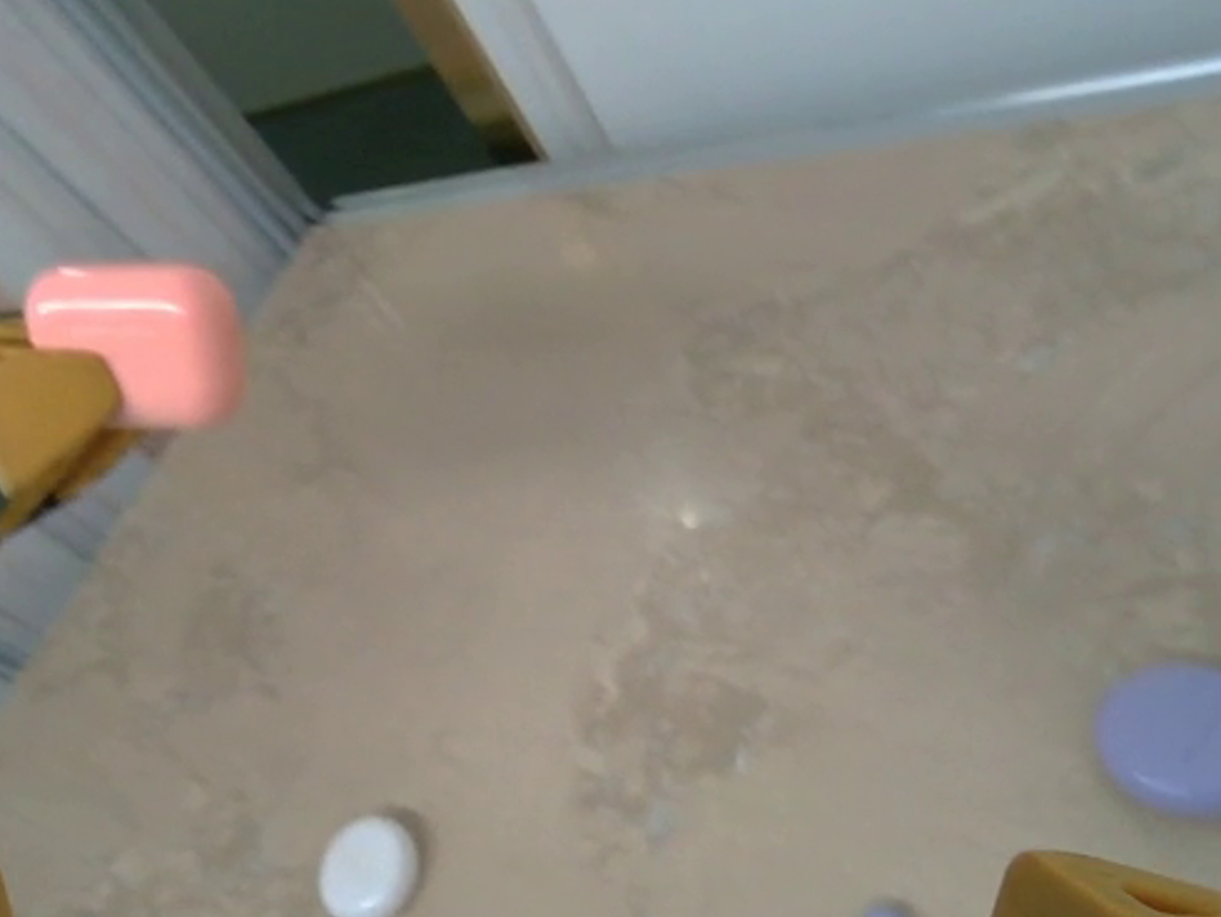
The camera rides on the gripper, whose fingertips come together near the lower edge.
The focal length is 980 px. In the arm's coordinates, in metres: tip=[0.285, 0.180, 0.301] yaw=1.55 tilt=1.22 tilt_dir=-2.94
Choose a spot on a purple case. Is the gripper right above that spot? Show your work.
Purple case: pixel (1189, 738)
Spot straight below the gripper: below the picture
Offset right in the picture ≈ 0.093 m
Offset up in the picture ≈ 0.115 m
Picture right, in the arm's axes = (cos(yaw), sin(yaw)) = (cos(1.55), sin(1.55)) = (0.021, 1.000)
Picture up, in the arm's axes = (-sin(yaw), cos(yaw)) = (-1.000, 0.021)
Move = offset right × picture right + offset up × picture up = 0.093 × (0.021, 1.000) + 0.115 × (-1.000, 0.021) = (-0.113, 0.095) m
New position = tip + move = (0.285, 0.180) + (-0.113, 0.095) = (0.172, 0.275) m
Length of the move = √((-0.113)² + 0.095²) = 0.148 m
Lined up (within 0.02 m)? 0.148 ≥ 0.02, so no
